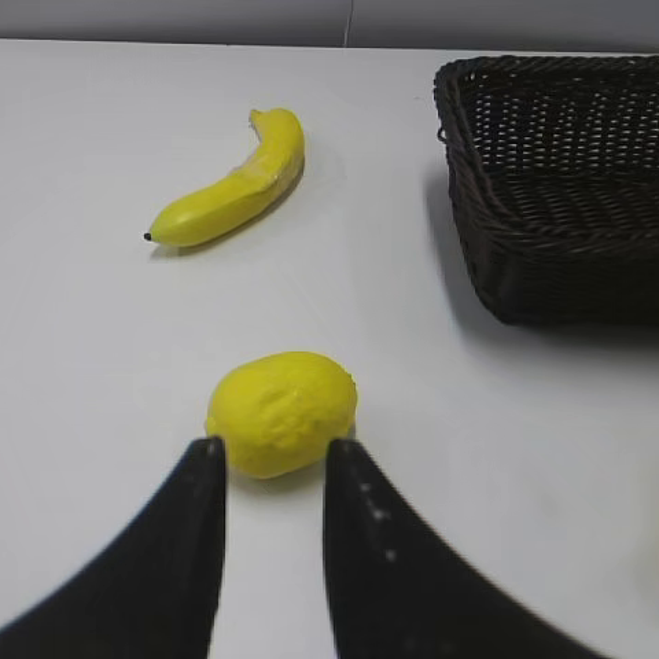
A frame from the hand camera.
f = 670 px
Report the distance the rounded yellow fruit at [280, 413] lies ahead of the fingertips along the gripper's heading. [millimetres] The rounded yellow fruit at [280, 413] is 201 millimetres ahead.
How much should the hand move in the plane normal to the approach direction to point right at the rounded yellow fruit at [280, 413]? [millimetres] The alignment correction needed for the rounded yellow fruit at [280, 413] in the gripper frame is 5 millimetres to the right and 97 millimetres down.
